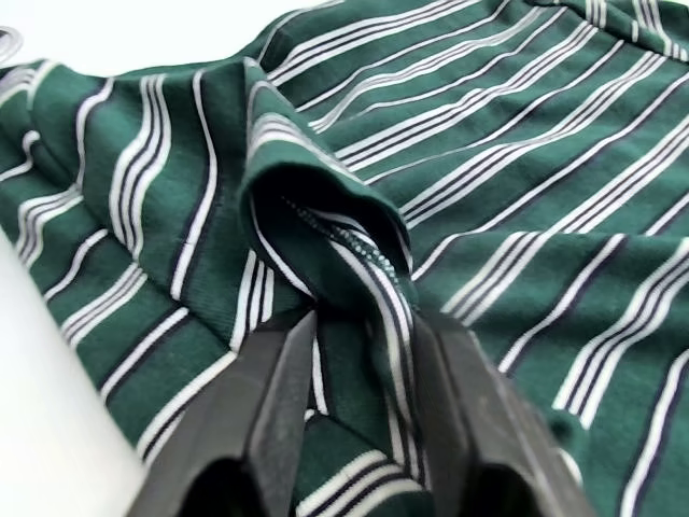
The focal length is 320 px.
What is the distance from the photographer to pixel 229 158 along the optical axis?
0.118 meters

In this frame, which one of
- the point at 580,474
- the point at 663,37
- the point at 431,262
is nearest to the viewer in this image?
the point at 580,474

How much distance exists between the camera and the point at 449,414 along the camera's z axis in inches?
2.39

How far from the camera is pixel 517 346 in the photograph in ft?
0.316

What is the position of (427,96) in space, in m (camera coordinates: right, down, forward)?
(0.035, -0.084, 0.149)

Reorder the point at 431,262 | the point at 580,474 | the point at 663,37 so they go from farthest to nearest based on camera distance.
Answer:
1. the point at 663,37
2. the point at 431,262
3. the point at 580,474

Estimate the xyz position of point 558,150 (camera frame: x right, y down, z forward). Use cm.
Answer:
(8.3, -5.3, 13.2)

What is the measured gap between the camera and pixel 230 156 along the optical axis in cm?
11.8

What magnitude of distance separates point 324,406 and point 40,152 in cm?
14.0

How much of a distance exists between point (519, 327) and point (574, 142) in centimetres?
9.2

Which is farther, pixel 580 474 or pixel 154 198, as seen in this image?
pixel 154 198

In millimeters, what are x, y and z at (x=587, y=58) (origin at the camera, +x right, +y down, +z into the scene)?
(121, -114, 166)

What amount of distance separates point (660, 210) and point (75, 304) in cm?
20.7

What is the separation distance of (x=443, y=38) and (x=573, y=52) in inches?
2.69

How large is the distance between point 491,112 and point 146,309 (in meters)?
0.157

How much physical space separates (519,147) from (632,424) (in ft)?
0.337

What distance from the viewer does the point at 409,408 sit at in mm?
84

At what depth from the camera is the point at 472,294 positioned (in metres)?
0.101

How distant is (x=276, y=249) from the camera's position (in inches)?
3.89

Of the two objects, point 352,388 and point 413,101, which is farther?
point 413,101

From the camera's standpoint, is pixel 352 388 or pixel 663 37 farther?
pixel 663 37

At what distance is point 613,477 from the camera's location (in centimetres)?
8.1

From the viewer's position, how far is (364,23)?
6.33 inches
